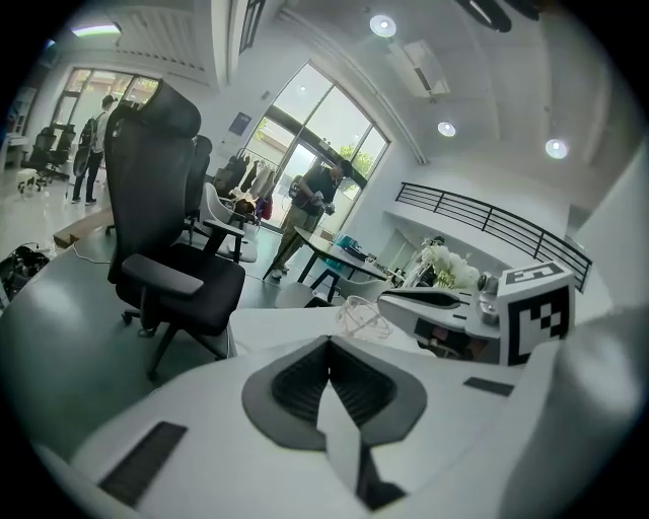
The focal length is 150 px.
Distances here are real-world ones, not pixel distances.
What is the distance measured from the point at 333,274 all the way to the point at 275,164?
3.34 m

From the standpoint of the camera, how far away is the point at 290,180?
3.54 metres

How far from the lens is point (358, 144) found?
3820mm

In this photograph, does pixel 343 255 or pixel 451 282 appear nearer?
pixel 451 282

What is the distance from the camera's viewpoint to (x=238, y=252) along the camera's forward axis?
0.91 meters

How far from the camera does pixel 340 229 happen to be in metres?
4.93

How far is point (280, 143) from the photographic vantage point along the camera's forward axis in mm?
2960

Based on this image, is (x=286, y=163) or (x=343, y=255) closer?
(x=343, y=255)

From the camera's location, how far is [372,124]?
142.96 inches

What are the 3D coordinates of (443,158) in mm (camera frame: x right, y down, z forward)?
(4054, -3500, 3834)

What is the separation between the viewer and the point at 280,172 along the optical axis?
330.0 cm

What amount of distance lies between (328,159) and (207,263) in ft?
13.31

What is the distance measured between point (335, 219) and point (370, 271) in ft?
11.38

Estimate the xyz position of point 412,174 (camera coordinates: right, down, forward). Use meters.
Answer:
(3.201, -3.160, 4.706)

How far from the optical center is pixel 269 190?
2986 mm

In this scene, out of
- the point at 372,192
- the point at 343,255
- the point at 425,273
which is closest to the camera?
the point at 343,255

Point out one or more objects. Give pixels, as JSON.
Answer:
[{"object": "clear glass cup", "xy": [359, 315]}, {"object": "black office chair", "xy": [167, 253]}]

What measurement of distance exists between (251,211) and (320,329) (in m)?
3.60
